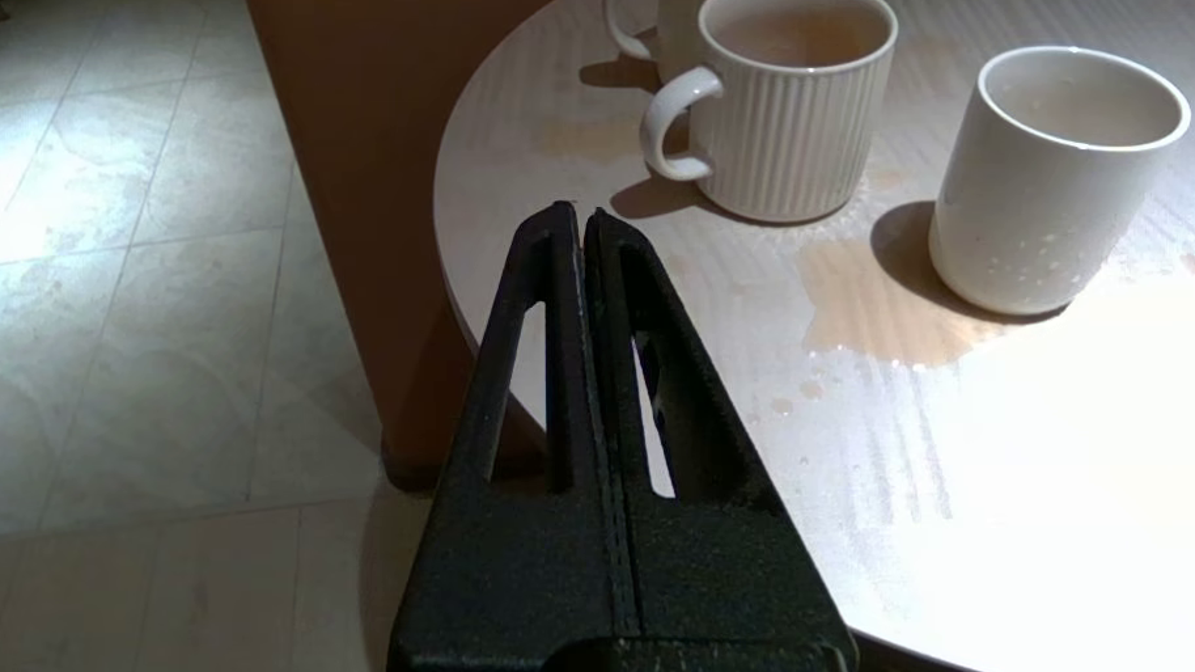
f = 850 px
Between the cup near [1052, 174] and the brownish spill near [864, 312], the distance is 10 cm.
Edge to edge, the cup near [1052, 174] spans 8 cm.
From one end to the other, the cup near [1052, 174] is roughly 12 cm.
The cup near [1052, 174] and the brownish spill near [864, 312] differ in depth, and the closer of them is the cup.
